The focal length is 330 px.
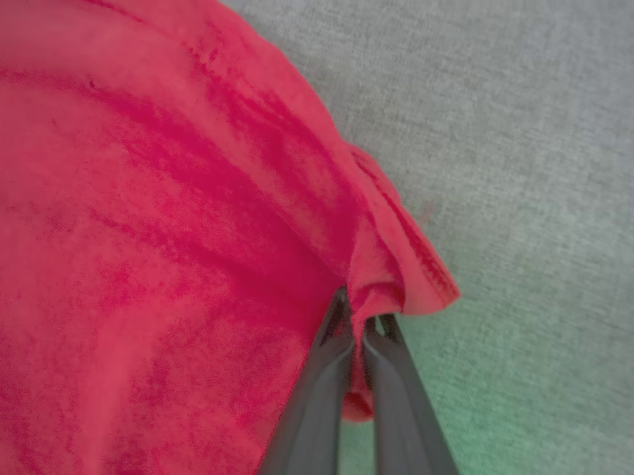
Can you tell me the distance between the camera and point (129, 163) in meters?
0.109

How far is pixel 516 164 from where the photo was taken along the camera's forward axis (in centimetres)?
10.2

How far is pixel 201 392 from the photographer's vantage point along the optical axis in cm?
10.0

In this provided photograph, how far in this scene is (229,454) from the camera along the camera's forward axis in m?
0.097

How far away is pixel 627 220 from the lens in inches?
3.80

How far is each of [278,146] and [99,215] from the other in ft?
0.194

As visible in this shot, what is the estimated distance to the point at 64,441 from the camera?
102 millimetres

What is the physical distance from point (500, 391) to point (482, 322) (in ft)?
0.071

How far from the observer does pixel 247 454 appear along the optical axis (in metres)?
0.096

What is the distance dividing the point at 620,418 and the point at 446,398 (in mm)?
56

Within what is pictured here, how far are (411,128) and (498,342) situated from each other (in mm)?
74

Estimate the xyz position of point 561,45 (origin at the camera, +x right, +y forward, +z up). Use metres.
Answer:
(0.087, 0.107, 0.069)

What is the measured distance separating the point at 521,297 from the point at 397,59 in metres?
0.089

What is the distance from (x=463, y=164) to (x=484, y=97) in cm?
2.6

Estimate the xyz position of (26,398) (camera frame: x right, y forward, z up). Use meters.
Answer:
(-0.087, 0.104, -0.049)

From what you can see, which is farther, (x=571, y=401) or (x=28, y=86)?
(x=28, y=86)

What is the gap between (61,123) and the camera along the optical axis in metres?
0.112

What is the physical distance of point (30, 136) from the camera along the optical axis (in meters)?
0.112

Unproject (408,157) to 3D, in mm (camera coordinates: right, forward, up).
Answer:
(30, 105, 26)
